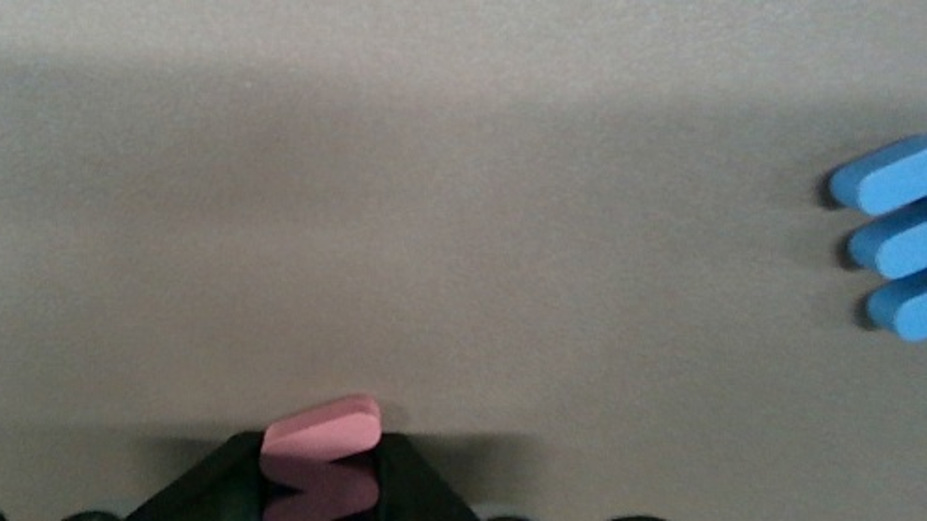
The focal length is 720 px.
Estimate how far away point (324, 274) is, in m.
0.139
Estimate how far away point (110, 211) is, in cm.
13.6
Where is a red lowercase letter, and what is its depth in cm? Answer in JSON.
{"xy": [319, 477], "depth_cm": 14.1}
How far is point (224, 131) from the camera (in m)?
0.132
